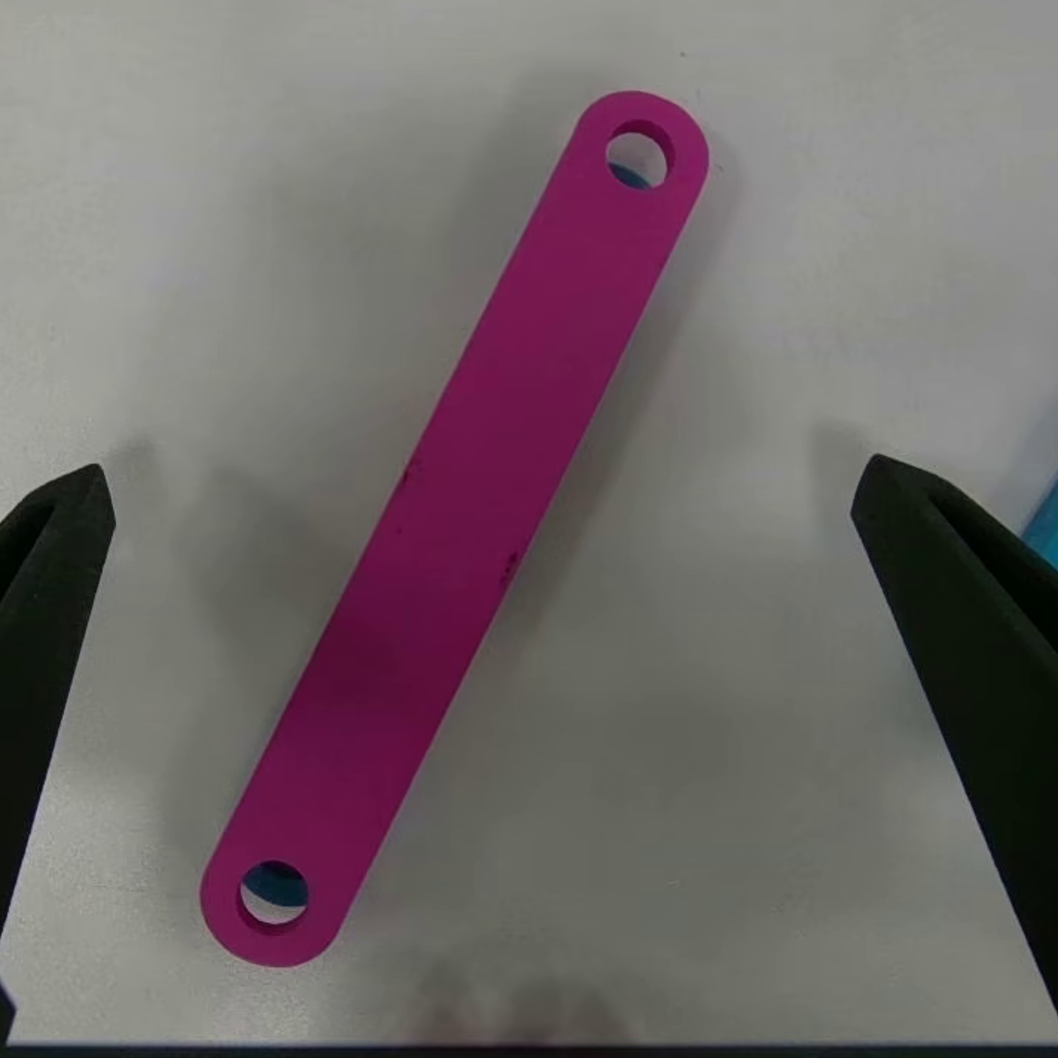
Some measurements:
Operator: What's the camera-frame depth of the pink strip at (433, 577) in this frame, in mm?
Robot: 132
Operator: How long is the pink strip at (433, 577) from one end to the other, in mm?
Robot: 132
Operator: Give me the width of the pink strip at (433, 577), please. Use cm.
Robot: 2
